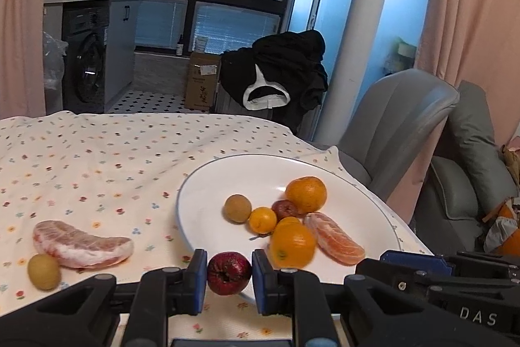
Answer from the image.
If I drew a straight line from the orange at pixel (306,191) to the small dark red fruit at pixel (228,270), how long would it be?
Roughly 183 mm
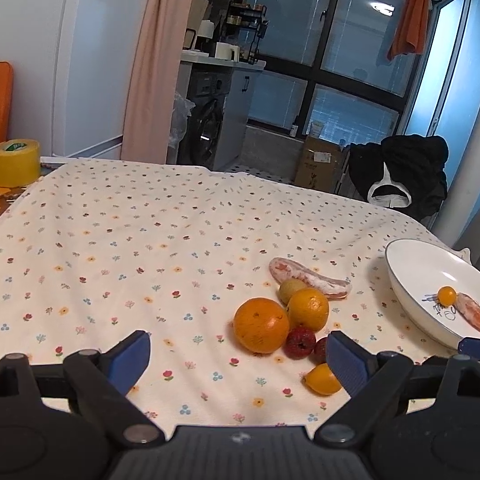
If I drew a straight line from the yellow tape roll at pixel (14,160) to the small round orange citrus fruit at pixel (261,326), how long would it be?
Roughly 395 mm
